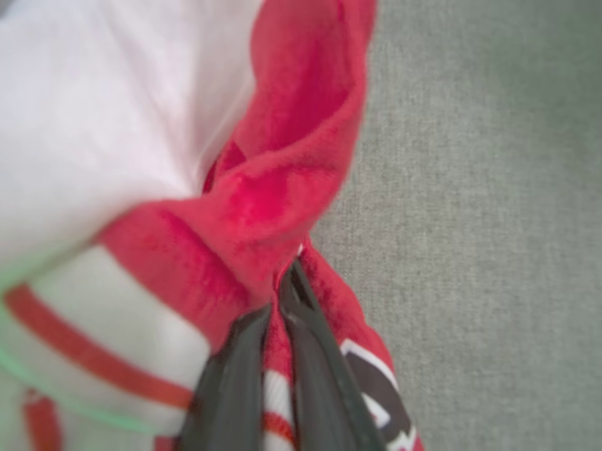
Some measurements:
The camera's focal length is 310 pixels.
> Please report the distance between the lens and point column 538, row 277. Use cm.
13.5 centimeters.
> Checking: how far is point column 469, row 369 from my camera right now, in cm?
11.8 centimeters.
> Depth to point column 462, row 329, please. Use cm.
12.0 centimeters.
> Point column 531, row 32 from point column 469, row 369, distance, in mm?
165 millimeters.
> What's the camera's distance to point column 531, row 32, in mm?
158 millimeters.
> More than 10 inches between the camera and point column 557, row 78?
No.
